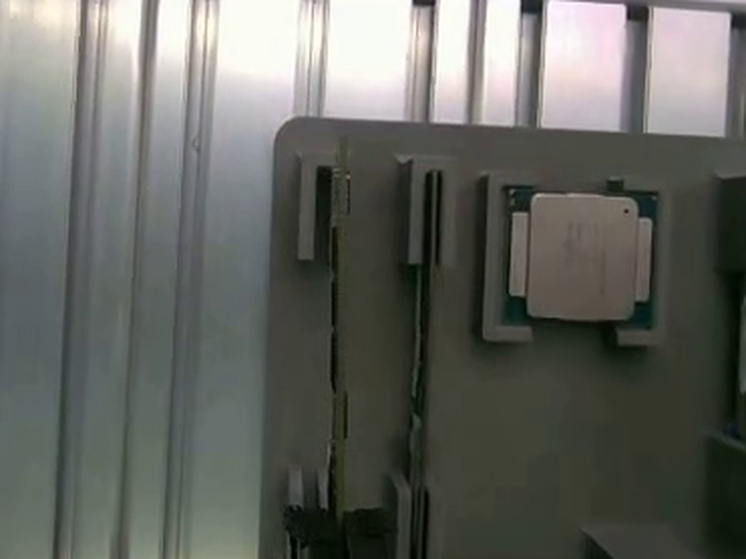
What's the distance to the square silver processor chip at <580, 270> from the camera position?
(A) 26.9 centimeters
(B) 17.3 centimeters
(A) 26.9 centimeters
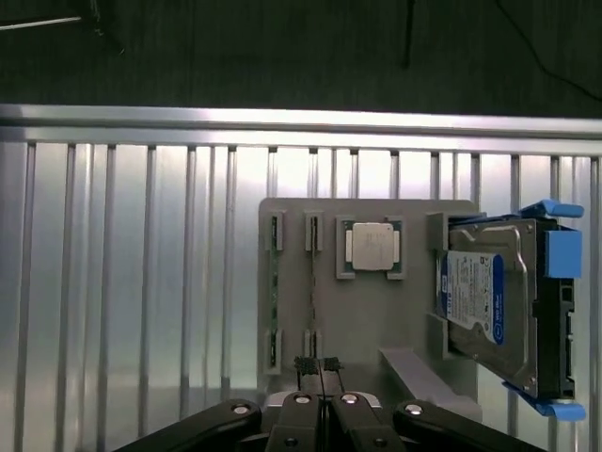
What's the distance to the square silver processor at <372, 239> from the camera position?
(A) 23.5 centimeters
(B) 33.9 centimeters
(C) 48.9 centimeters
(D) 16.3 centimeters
(B) 33.9 centimeters
